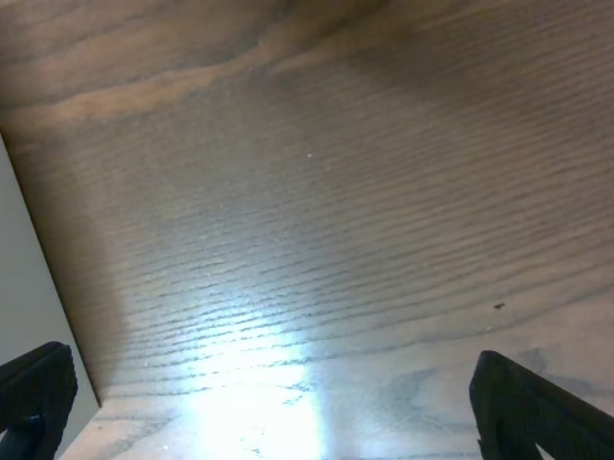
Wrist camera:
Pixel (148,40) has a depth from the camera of 22 centimetres.
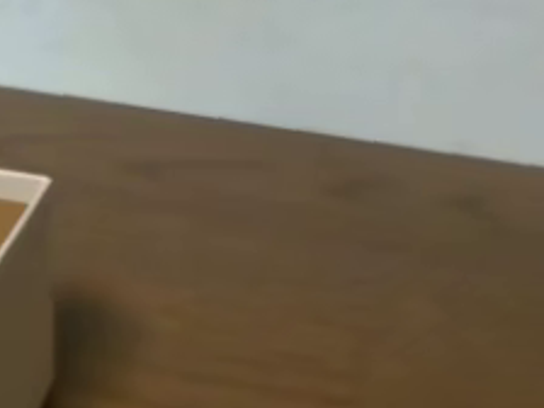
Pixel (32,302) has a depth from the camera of 29 centimetres.
